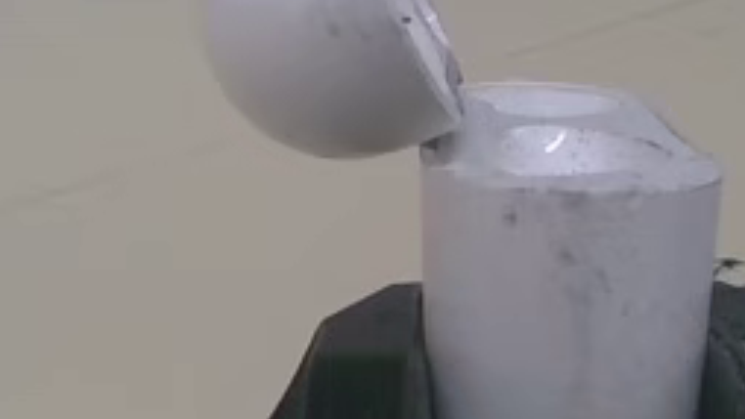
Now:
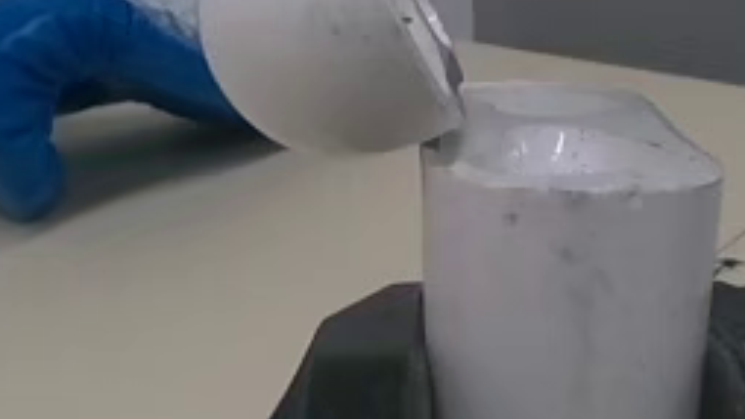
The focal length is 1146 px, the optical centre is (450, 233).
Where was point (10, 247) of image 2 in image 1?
out of view
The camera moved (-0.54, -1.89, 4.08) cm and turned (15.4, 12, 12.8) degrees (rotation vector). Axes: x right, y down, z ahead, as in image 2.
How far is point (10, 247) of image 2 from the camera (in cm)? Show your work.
In image 1: out of view, so can't triangulate
Depth ≈ 48.4 cm
